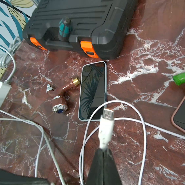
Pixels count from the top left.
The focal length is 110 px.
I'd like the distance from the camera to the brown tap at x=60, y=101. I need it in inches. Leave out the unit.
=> 11.7
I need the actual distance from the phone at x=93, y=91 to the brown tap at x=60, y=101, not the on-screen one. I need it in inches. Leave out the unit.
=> 3.5
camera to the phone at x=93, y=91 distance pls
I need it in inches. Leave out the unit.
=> 11.4
